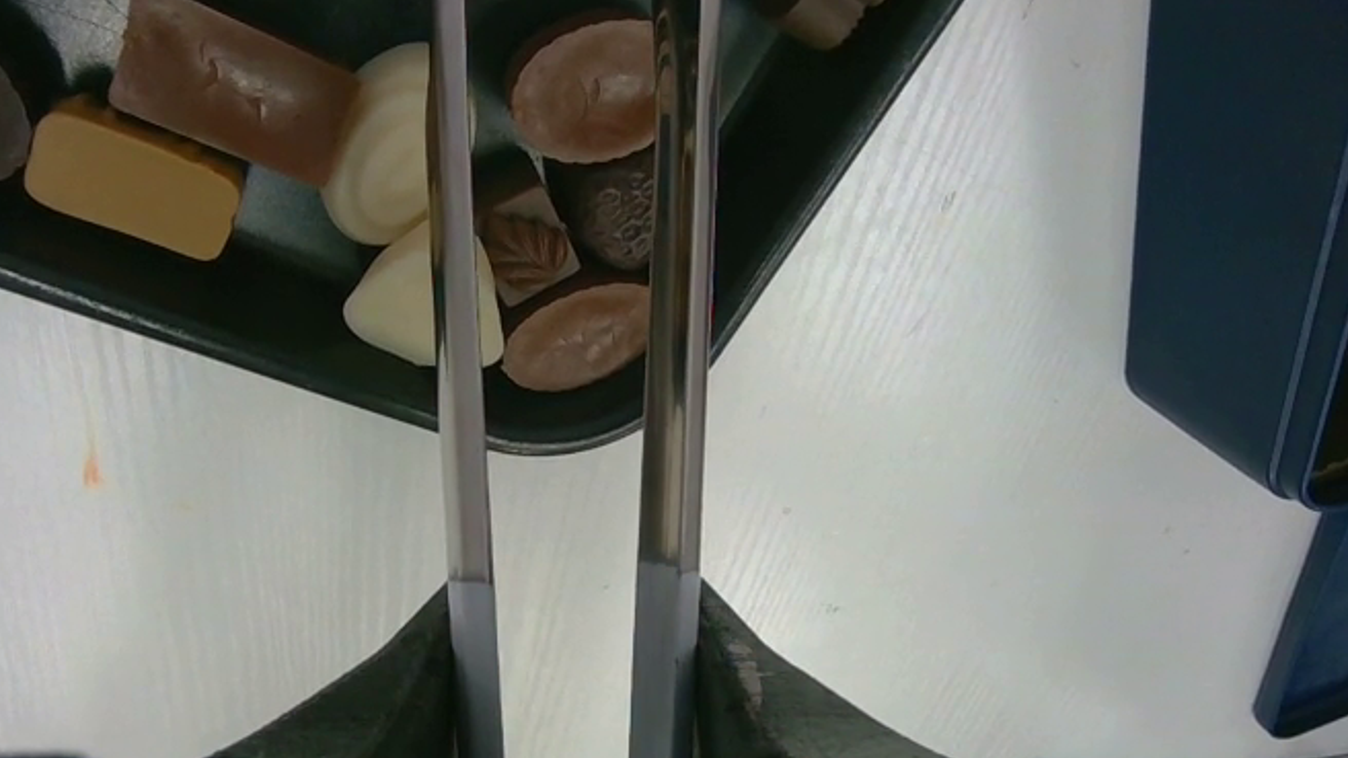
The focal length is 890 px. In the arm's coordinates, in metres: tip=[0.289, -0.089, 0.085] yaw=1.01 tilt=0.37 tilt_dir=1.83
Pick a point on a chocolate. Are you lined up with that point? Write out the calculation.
Chocolate: at (214, 81)
Where the gripper would land: (577, 586)
Offset right in the image ~ -0.045 m
Offset up in the image ~ 0.072 m
Image right, in the arm's axes = (cos(yaw), sin(yaw)) = (cos(1.01), sin(1.01)) = (0.532, 0.847)
Image up, in the arm's axes = (-sin(yaw), cos(yaw)) = (-0.847, 0.532)
Move = offset right * image right + offset up * image up = -0.045 * (0.532, 0.847) + 0.072 * (-0.847, 0.532) = (-0.085, 0.000) m
New position = tip + move = (0.289, -0.089) + (-0.085, 0.000) = (0.204, -0.089) m
Length of the move = sqrt((-0.085)**2 + 0.000**2) = 0.085 m
Lined up (within 0.02 m)? 0.085 >= 0.02, so no
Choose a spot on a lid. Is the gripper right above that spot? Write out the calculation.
Lid: at (1285, 60)
Where the gripper would land: (577, 586)
Offset right in the image ~ 0.154 m
Offset up in the image ~ 0.068 m
Image right, in the arm's axes = (cos(yaw), sin(yaw)) = (cos(1.01), sin(1.01)) = (0.532, 0.847)
Image up, in the arm's axes = (-sin(yaw), cos(yaw)) = (-0.847, 0.532)
Move = offset right * image right + offset up * image up = 0.154 * (0.532, 0.847) + 0.068 * (-0.847, 0.532) = (0.024, 0.167) m
New position = tip + move = (0.289, -0.089) + (0.024, 0.167) = (0.313, 0.078) m
Length of the move = sqrt(0.024**2 + 0.167**2) = 0.169 m
Lined up (within 0.02 m)? 0.169 >= 0.02, so no
